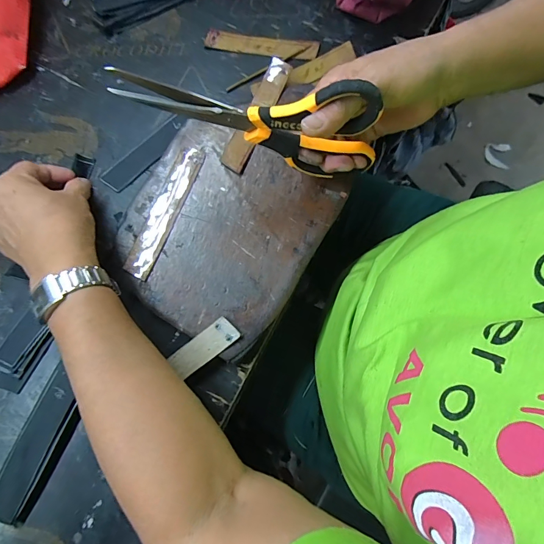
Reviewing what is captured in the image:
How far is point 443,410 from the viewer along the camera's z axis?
188 millimetres

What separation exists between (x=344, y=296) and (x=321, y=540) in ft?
0.758

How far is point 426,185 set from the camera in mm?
1166

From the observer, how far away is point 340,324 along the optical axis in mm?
370

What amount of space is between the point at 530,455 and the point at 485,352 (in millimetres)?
55

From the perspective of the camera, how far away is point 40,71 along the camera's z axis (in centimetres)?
38.5

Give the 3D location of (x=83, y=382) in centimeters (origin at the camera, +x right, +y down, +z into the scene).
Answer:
(-12.2, 7.2, 23.0)

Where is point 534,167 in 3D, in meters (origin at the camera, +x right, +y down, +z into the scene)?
(0.853, -0.340, 1.153)

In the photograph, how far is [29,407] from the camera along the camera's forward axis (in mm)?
313

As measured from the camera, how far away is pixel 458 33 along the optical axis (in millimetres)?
245

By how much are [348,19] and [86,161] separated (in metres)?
0.324

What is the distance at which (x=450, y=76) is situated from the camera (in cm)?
25.6

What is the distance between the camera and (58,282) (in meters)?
0.248

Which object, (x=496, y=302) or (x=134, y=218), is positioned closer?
(x=496, y=302)

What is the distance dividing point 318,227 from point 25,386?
30.1 centimetres

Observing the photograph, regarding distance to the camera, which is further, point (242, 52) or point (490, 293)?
point (242, 52)

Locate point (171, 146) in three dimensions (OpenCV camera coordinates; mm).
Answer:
(-98, -124, 348)

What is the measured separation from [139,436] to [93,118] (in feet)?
1.065

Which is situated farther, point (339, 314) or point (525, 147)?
point (525, 147)

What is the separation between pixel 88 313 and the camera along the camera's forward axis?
24.4cm

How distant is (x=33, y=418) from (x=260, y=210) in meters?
0.266

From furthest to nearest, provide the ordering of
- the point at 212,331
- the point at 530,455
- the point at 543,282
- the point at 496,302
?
the point at 212,331 > the point at 496,302 > the point at 543,282 > the point at 530,455

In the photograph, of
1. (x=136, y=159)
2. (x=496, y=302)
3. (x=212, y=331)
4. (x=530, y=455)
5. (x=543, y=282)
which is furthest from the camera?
(x=136, y=159)
